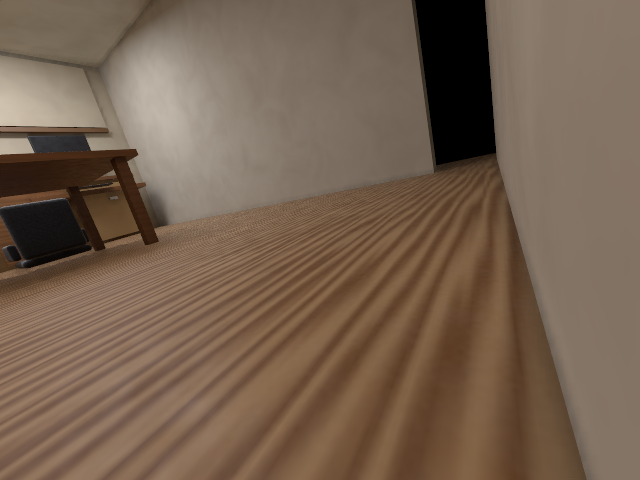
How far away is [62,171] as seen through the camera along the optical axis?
2.00 meters

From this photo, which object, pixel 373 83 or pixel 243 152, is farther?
pixel 243 152

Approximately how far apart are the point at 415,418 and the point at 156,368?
355mm

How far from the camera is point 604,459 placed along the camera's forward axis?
0.393ft

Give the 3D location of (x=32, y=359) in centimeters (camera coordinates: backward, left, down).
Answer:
(-50.7, 56.0, 23.3)

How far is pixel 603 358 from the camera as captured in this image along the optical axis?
0.364 ft

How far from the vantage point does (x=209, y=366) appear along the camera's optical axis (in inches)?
13.77

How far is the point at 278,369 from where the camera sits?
1.022 ft

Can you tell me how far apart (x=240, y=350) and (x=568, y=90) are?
1.337 ft

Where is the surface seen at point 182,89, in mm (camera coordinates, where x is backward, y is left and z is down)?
(-3494, 1843, -2017)

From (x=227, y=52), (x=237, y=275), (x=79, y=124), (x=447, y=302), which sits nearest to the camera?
(x=447, y=302)

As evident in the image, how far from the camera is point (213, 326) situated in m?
0.46

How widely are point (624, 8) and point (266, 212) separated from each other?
2.45 metres

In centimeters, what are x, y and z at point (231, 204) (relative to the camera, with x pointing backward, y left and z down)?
(-373.2, 126.7, -50.8)

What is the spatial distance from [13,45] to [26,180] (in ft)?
10.25

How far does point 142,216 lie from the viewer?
82.96 inches

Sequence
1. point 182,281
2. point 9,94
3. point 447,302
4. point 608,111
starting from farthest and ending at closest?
point 9,94 → point 182,281 → point 447,302 → point 608,111

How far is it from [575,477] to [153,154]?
5.34m

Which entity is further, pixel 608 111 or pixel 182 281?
pixel 182 281

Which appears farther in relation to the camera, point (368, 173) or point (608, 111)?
point (368, 173)

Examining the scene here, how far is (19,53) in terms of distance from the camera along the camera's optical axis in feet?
11.85

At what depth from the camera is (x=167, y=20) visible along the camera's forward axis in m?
3.24

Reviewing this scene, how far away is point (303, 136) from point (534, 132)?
2757 millimetres
